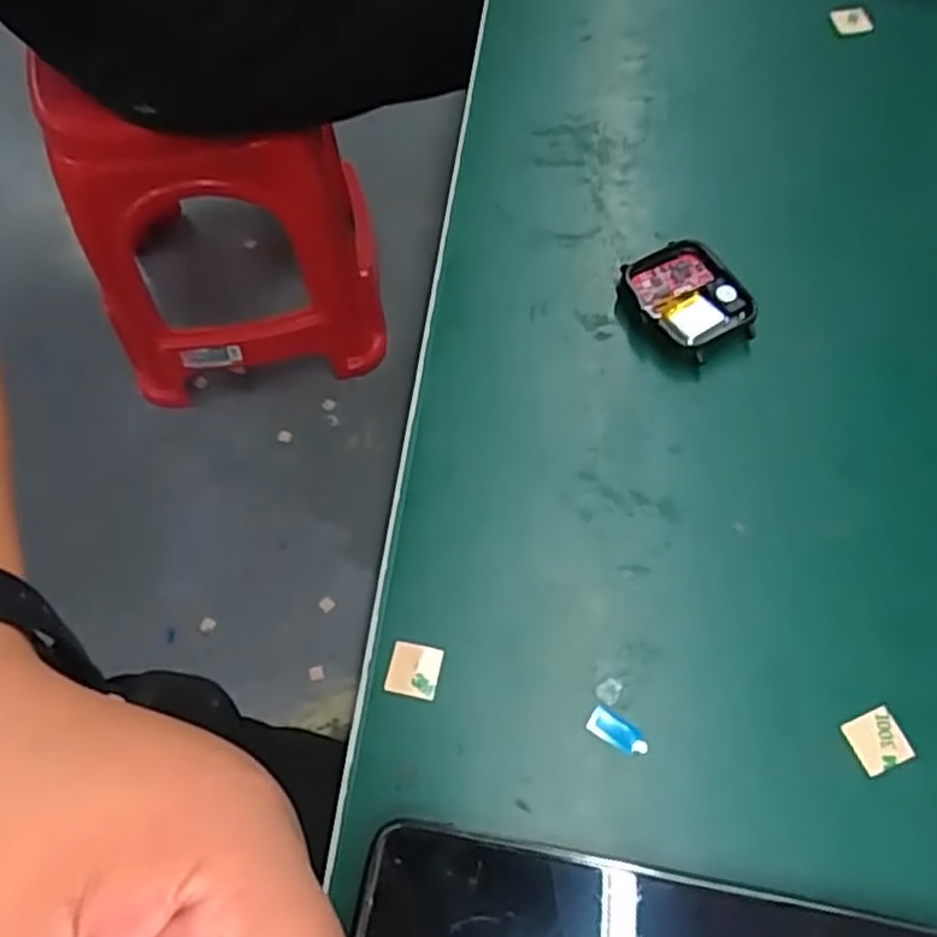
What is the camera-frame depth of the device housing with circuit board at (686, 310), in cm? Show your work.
Opposite edges: (662, 247), (751, 339)
Actual size parallel to the image plane ≈ 4.7 cm
Apparent size = √((751 - 662)² + (339 - 247)²) = 128 px
Focal length ≈ 800 px
Depth = focal length · actual size / apparent size = 800 · 4.7 / 128 = 29.4 cm
